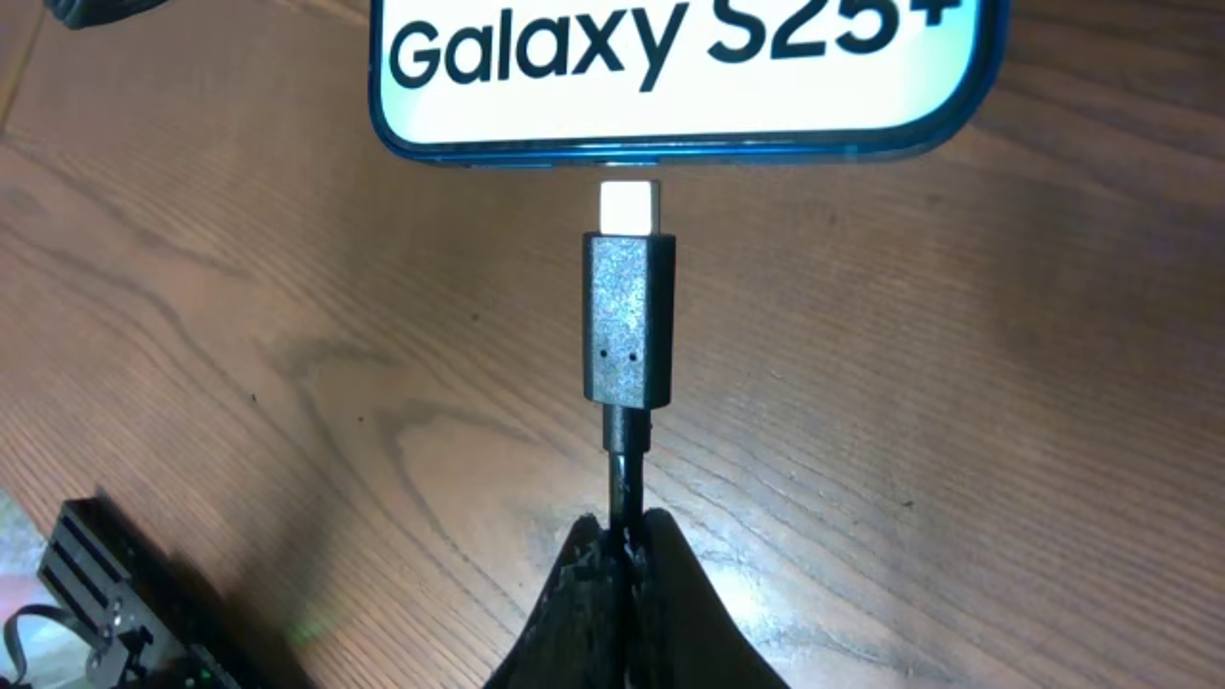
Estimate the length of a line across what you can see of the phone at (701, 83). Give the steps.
Real span ≈ 7.7 cm
Opposite edges: (370, 83), (990, 83)
Apparent span = 990 − 370 = 620 px
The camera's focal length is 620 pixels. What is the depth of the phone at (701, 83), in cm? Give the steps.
Distance from the camera = focal length × real span / apparent span = 620 × 7.7 / 620 = 7.7 cm
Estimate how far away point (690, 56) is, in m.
0.071
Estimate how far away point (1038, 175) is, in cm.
22.9
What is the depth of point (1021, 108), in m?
0.234
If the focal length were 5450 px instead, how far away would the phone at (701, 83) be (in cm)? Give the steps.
Distance from the camera = focal length × real span / apparent span = 5450 × 7.7 / 620 = 67.7 cm
